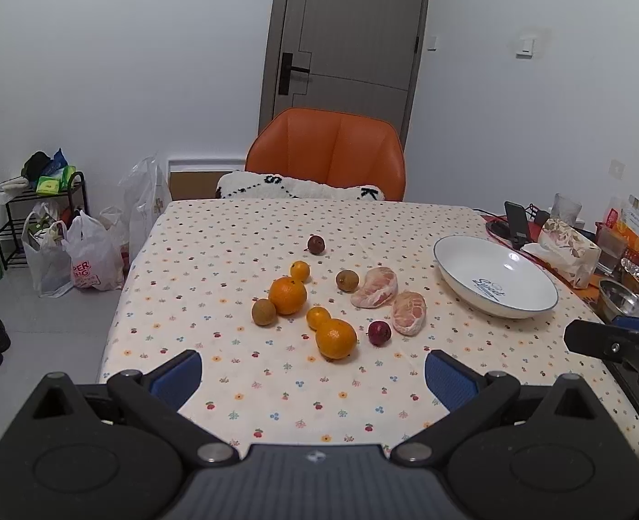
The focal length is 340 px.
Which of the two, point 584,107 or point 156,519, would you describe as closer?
point 156,519

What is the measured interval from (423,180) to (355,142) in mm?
952

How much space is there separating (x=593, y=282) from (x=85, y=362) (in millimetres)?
1631

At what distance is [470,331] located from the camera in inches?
14.54

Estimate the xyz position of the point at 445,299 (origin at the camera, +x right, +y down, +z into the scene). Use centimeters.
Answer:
(16.6, 5.1, 42.4)

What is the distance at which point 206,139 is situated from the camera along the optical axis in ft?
5.414

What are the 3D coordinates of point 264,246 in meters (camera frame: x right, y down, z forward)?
(-0.079, -0.020, 0.488)

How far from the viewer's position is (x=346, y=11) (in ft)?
4.793

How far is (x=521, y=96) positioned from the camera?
1.053 m

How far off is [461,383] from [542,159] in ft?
4.120

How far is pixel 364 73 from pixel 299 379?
1.818 m

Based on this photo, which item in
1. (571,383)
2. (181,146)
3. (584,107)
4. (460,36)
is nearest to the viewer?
(571,383)

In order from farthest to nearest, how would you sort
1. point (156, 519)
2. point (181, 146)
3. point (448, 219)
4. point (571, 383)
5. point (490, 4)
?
1. point (181, 146)
2. point (490, 4)
3. point (448, 219)
4. point (571, 383)
5. point (156, 519)

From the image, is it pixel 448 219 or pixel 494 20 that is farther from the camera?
pixel 494 20

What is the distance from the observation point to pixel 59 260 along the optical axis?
125.2cm

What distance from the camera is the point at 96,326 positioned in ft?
4.048

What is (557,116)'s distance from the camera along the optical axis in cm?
90.7

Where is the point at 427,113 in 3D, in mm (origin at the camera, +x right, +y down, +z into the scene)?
(594, -809, 1690)

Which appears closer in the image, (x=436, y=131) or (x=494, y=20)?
(x=494, y=20)

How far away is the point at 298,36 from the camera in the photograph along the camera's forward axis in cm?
148.3

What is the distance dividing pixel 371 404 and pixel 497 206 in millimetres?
1271

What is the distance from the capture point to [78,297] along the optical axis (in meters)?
1.349

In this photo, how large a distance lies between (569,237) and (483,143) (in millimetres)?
942
